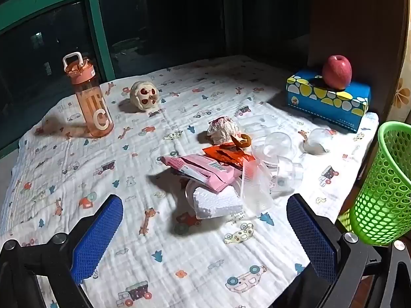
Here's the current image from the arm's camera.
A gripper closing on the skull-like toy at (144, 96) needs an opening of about 9.3cm.
